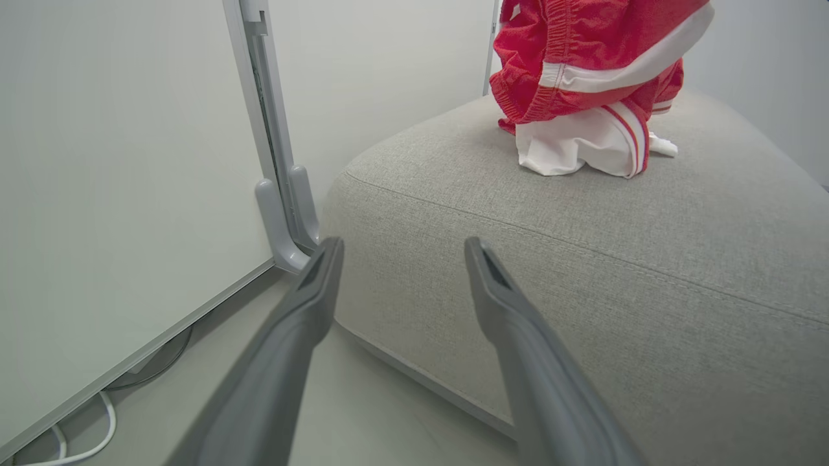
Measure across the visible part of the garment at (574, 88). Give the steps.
Actual span ≈ 17.5 cm
Edges: (491, 88), (679, 88)
Span in the image = 679 − 491 = 188 px
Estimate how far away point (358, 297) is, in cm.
39.4
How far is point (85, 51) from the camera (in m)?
0.321
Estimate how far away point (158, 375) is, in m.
0.500
